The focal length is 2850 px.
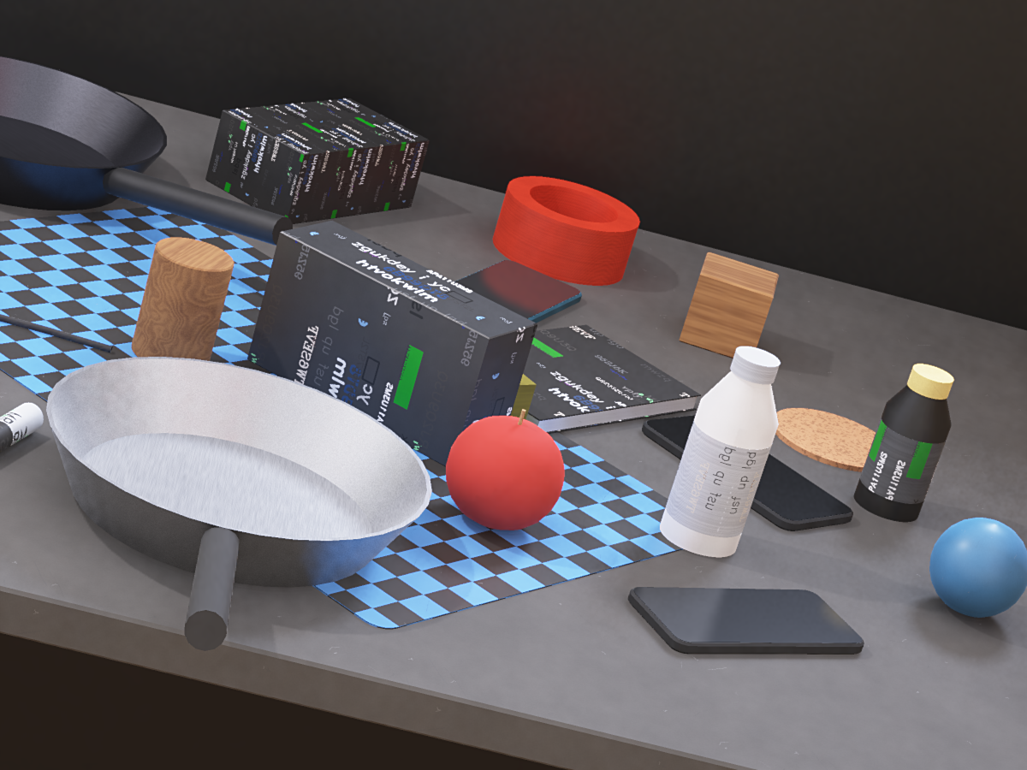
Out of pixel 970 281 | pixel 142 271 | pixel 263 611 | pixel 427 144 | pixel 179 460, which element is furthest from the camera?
pixel 970 281

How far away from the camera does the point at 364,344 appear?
1.92m

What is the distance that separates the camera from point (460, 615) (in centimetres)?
170.9

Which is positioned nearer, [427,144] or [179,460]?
[179,460]

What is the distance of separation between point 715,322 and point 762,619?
1.584 ft

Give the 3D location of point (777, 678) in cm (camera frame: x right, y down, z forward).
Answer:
(16.2, 18.0, 174.7)

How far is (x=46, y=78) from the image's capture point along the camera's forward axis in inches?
90.53

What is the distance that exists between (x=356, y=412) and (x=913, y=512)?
17.51 inches

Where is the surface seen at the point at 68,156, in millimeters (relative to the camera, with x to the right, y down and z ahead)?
(-351, -181, 2246)

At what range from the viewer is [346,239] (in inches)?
77.20

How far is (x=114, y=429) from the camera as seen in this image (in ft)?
5.87

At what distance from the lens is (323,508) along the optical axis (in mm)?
1780

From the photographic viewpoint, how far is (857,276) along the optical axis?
2503 mm

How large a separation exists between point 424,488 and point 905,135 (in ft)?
2.79

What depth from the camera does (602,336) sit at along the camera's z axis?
85.54 inches

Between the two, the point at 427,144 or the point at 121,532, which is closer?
the point at 121,532

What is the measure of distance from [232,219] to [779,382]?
1.515 ft
